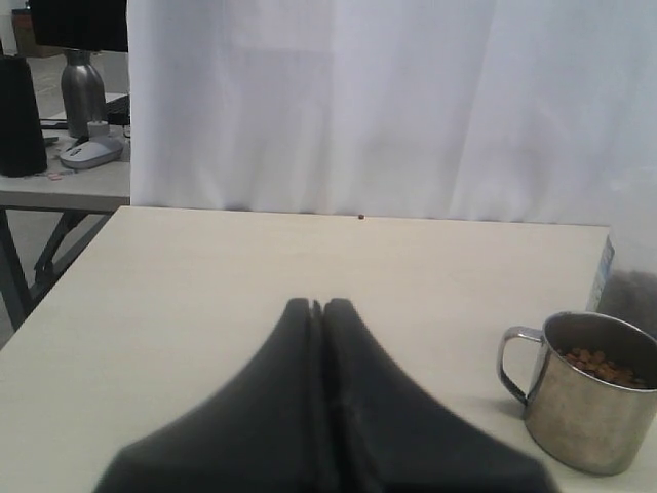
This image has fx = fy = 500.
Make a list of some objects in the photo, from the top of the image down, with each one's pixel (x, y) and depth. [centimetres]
- black monitor: [86, 25]; 79.3 cm
- silver metal bottle: [82, 85]; 92.2 cm
- white curtain: [508, 110]; 63.4 cm
- white computer mouse: [98, 151]; 84.7 cm
- black cylindrical speaker: [23, 153]; 76.8 cm
- clear plastic container: [629, 292]; 38.9 cm
- stainless steel mug: [587, 423]; 32.6 cm

